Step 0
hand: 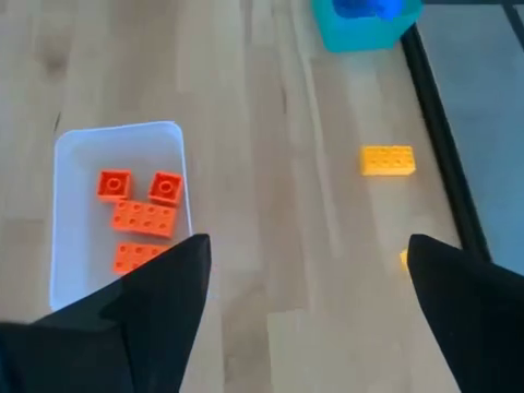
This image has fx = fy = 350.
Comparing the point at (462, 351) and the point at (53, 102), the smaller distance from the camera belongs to the point at (462, 351).
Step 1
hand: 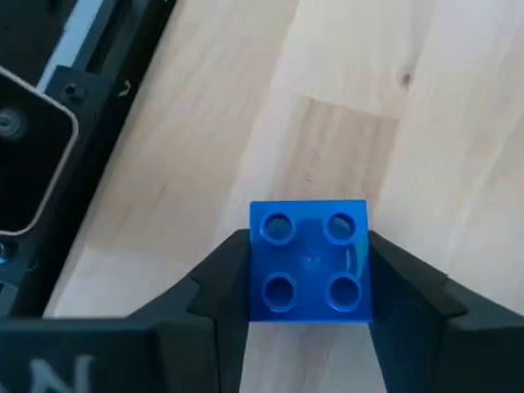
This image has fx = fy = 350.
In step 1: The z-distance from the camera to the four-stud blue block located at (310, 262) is 3.7 in.
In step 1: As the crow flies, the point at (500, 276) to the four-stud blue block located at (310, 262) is 2.2 in.
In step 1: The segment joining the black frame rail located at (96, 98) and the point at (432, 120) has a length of 4.5 in.
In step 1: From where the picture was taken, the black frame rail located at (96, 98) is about 5.0 in away.
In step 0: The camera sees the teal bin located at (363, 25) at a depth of 18.5 in.
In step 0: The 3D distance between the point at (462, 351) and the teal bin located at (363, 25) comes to 18.9 in.
